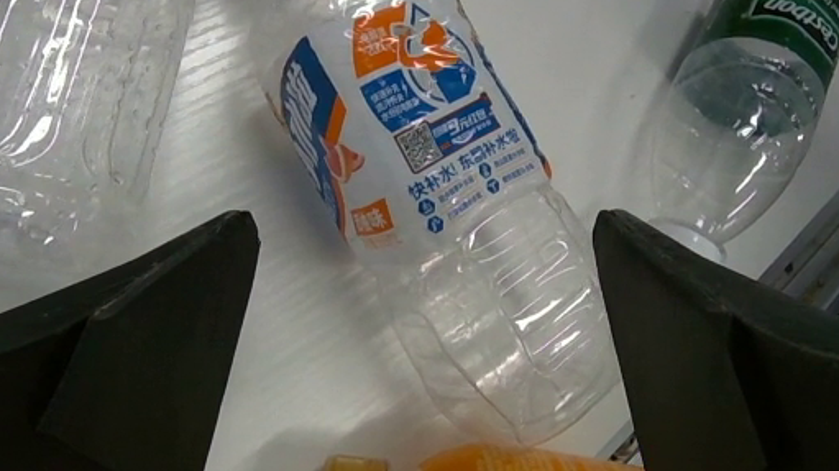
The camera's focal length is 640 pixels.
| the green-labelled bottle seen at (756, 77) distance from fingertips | 19 cm |
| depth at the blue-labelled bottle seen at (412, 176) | 18 cm |
